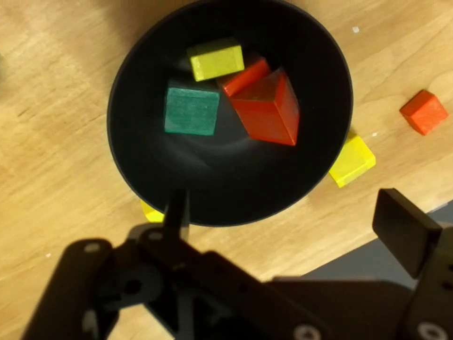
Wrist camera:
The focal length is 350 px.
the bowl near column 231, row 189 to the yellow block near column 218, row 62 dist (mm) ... 110
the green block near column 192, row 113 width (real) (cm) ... 4.0
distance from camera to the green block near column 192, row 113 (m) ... 0.265
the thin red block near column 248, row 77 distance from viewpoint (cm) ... 25.7
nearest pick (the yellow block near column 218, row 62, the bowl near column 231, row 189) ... yellow block
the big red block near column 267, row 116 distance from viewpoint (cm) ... 25.1
